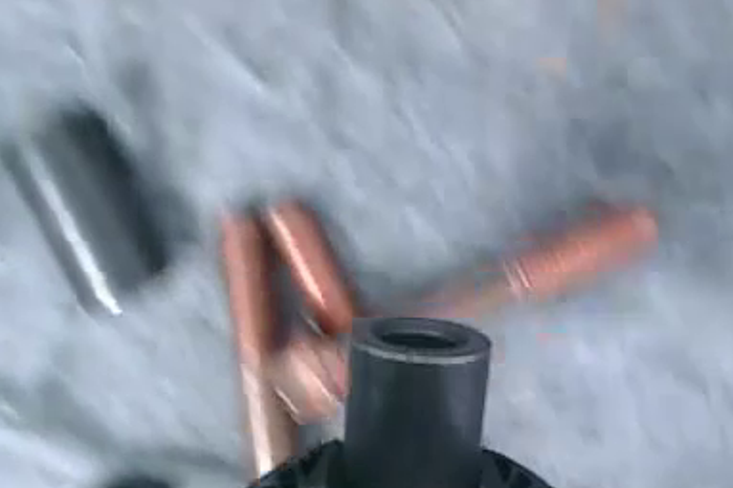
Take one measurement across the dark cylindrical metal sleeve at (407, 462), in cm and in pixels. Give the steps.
Real span ≈ 1.8 cm
Edge pixels: (343, 457), (479, 468)
Span in the image = √((479 - 343)² + (468 - 457)²) = 136 px
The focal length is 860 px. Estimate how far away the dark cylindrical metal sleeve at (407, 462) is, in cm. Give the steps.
Depth = focal length · real span / span in the image = 860 · 1.8 / 136 = 11.4 cm
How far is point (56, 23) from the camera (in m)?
0.161
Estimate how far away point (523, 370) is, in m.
0.176
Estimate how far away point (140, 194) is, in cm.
16.7
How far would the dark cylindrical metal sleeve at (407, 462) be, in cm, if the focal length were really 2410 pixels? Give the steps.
Depth = focal length · real span / span in the image = 2410 · 1.8 / 136 = 31.9 cm
